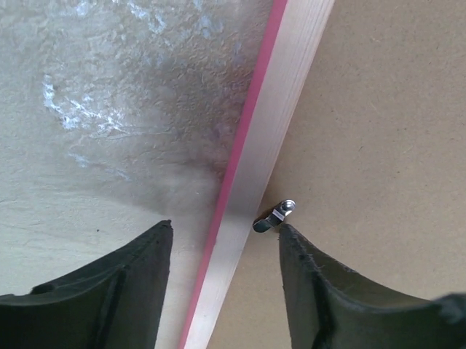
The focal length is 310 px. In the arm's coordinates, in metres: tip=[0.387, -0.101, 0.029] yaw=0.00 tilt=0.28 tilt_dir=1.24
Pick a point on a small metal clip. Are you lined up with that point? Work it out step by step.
Small metal clip: pixel (271, 218)
Spot straight below the gripper: (225, 220)
Error right in the picture ≈ 0.023 m
Error up in the picture ≈ 0.000 m
Picture right, in the arm's axes = (cos(yaw), sin(yaw)) = (cos(0.00), sin(0.00)) = (1.000, 0.000)
Picture up, in the arm's axes = (-sin(yaw), cos(yaw)) = (0.000, 1.000)
Move = error right × picture right + error up × picture up = 0.023 × (1.000, 0.000) + 0.000 × (0.000, 1.000) = (0.023, 0.000) m
Target = tip + move = (0.387, -0.101) + (0.023, 0.000) = (0.410, -0.101) m
Distance to move = √(0.023² + 0.000²) = 0.023 m
Lined up (within 0.02 m)? 0.023 ≥ 0.02, so no
